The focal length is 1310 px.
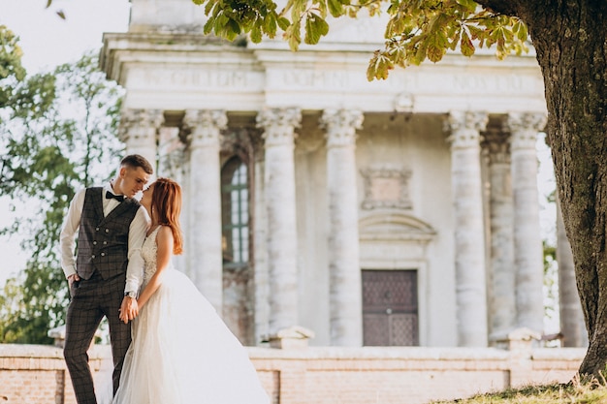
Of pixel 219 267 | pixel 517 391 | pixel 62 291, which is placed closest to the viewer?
pixel 517 391

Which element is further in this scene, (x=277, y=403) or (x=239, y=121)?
(x=239, y=121)

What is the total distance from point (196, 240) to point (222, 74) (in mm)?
4267

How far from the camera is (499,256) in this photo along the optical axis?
35000 millimetres

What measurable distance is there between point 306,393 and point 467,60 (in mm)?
14108

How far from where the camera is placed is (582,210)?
9.88m

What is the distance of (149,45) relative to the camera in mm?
32031

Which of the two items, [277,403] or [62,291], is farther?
[62,291]

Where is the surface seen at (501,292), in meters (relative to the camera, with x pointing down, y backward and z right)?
(2.39, -34.69, 5.25)

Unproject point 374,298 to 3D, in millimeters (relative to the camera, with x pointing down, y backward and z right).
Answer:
(2559, -34562, 1881)

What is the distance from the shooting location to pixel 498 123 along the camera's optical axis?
1375 inches

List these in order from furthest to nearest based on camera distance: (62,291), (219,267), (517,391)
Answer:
(62,291) → (219,267) → (517,391)

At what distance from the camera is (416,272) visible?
35062 millimetres

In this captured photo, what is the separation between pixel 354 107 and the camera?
32.7 meters

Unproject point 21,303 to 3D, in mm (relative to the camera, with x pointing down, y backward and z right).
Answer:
(3311, -42594, -9162)

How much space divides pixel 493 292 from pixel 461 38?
23375mm

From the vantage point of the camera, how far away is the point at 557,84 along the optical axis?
992 centimetres

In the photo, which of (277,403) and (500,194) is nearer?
(277,403)

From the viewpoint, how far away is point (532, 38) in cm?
1005

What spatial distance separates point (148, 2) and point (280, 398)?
15427mm

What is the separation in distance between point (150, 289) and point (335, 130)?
21.9 m

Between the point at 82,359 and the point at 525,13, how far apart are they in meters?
4.43

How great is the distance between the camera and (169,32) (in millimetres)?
32469
